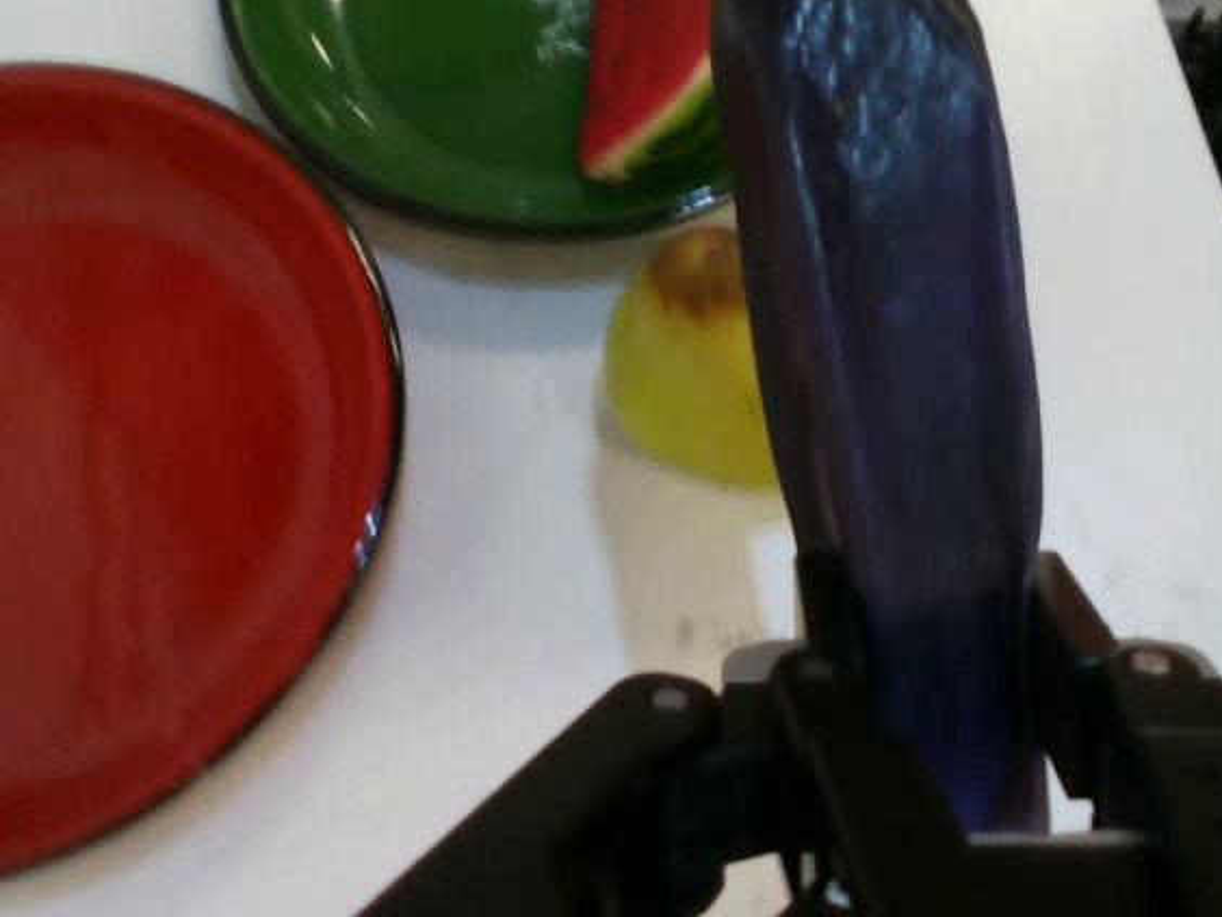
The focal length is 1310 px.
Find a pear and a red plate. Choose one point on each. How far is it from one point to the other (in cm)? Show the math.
Pear: at (683, 365), depth: about 33.2 cm
Red plate: at (174, 441), depth: about 39.3 cm
Gap across the image: about 15.4 cm
Depth gap = 39.3 - 33.2 = 6.1 cm
Straight-line distance = sqrt(gap across the image^2 + depth gap^2) = sqrt(15.4^2 + 6.1^2) = 16.6 cm
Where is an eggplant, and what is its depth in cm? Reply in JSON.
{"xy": [887, 313], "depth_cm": 15.9}
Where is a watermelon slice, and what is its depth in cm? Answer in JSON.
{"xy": [648, 29], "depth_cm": 41.4}
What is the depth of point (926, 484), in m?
0.163
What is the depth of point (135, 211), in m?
0.412
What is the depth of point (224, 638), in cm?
37.0
